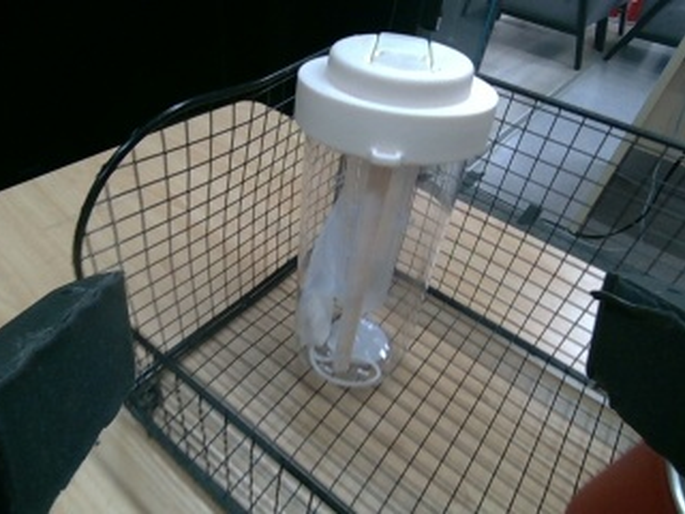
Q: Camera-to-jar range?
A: The depth of the jar is 207 mm.
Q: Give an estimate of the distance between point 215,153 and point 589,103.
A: Point 589,103 lies at a distance from point 215,153 of about 2535 mm.
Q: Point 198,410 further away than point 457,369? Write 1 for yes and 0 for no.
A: 0
